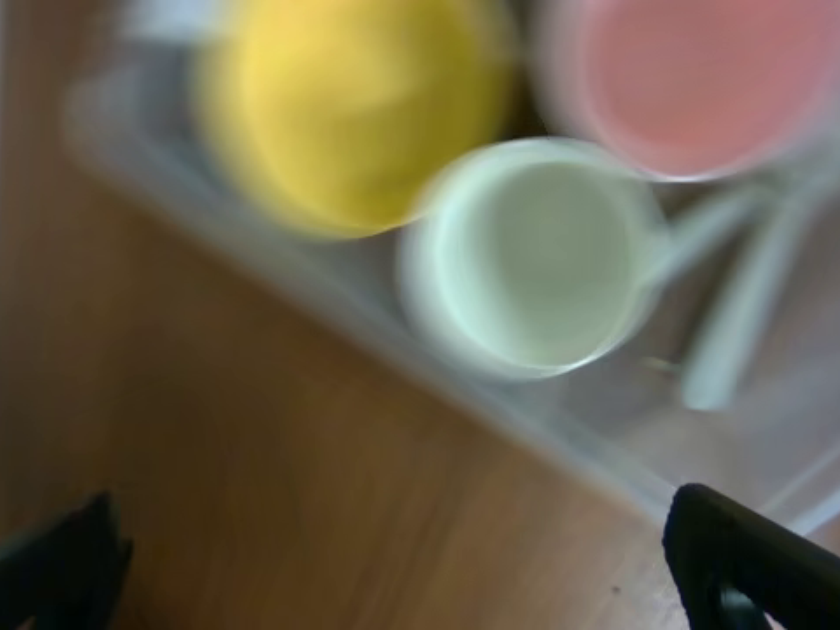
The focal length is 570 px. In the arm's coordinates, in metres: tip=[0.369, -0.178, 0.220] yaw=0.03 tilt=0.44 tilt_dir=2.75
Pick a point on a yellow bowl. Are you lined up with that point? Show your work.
Yellow bowl: pixel (352, 88)
Going straight down, the gripper lands at: (538, 322)
Offset right in the image ≈ -0.100 m
Offset up in the image ≈ 0.088 m
Image right, in the arm's axes = (cos(yaw), sin(yaw)) = (cos(0.03), sin(0.03)) = (1.000, 0.030)
Image up, in the arm's axes = (-sin(yaw), cos(yaw)) = (-0.030, 1.000)
Move = offset right × image right + offset up × image up = -0.100 × (1.000, 0.030) + 0.088 × (-0.030, 1.000) = (-0.103, 0.085) m
Goal = tip + move = (0.369, -0.178) + (-0.103, 0.085) = (0.266, -0.093) m
Length of the move = √((-0.103)² + 0.085²) = 0.134 m
Lined up (within 0.02 m)? 0.134 ≥ 0.02, so no
